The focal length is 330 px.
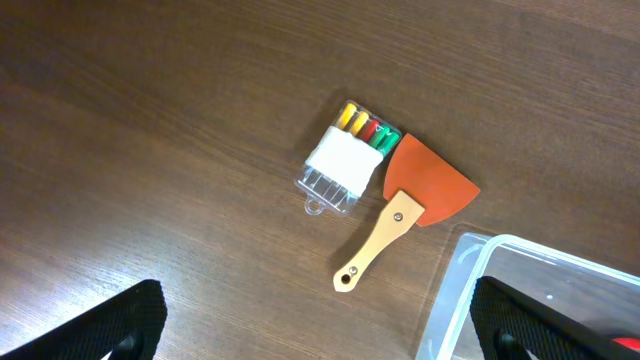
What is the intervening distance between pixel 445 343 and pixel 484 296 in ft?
0.658

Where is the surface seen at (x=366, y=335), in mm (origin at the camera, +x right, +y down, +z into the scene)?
(51, 174, 365)

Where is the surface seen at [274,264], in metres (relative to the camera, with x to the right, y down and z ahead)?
(-0.054, 0.097, 0.378)

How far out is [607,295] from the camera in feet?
1.112

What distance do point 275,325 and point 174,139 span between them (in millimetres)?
253

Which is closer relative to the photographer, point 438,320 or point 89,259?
point 438,320

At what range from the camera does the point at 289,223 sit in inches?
14.84

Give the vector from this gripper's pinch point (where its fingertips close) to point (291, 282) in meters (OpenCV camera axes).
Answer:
(-0.033, 0.084, 0.280)

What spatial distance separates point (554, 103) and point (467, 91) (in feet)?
0.304

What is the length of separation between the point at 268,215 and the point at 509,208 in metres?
0.268

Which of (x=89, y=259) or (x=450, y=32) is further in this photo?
(x=89, y=259)

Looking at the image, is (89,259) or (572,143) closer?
(572,143)

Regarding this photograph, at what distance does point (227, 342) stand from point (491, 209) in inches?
13.34

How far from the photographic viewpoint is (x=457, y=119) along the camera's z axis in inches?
14.15

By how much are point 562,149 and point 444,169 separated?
131 millimetres

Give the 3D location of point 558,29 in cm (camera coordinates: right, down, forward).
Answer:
(25.9, -16.5, 35.0)

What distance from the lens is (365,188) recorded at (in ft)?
1.209

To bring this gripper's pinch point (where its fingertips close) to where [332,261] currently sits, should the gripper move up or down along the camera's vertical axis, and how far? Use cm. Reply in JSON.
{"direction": "down", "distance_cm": 5.8}

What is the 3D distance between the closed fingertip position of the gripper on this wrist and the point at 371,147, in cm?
26.2

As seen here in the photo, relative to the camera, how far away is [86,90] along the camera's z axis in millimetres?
408

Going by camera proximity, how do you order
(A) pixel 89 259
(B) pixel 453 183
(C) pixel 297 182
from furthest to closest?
(A) pixel 89 259 > (C) pixel 297 182 > (B) pixel 453 183

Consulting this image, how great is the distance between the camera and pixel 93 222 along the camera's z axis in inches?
15.86

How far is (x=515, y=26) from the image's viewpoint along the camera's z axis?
0.355 metres

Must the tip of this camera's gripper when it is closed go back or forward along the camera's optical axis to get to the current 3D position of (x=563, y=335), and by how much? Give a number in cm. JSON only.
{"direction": "back", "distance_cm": 3.4}

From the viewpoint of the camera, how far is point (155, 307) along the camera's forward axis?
3.59 inches

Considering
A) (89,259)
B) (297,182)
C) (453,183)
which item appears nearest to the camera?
(453,183)

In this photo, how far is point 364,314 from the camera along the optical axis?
366mm
